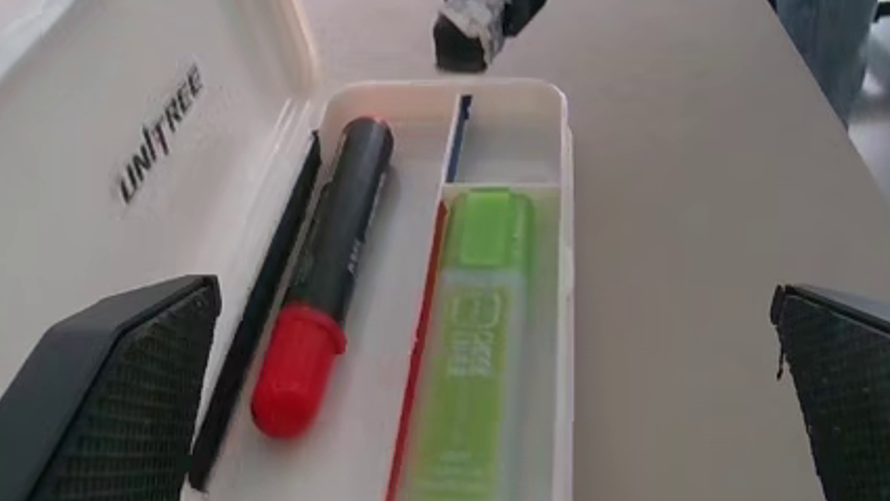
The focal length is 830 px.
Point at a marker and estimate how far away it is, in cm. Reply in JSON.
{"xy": [306, 346], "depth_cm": 21.4}
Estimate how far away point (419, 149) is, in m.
0.29
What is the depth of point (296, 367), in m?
0.21
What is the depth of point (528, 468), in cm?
18.4
